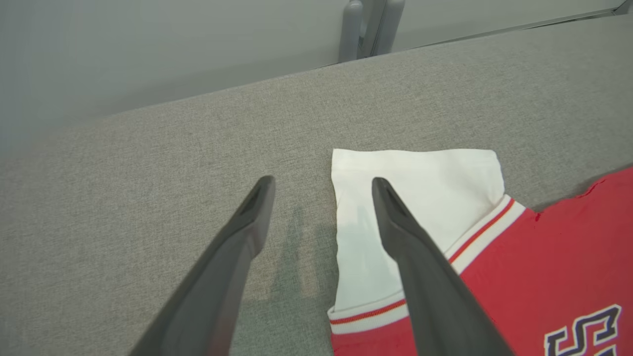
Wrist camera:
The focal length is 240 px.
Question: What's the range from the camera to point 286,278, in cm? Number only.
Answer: 17.1

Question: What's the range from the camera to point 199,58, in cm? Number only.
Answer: 46.1

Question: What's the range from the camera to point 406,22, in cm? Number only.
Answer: 53.5

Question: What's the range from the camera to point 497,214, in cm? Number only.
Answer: 17.8

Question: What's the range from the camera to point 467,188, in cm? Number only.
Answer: 19.0

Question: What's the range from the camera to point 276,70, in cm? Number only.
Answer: 54.8

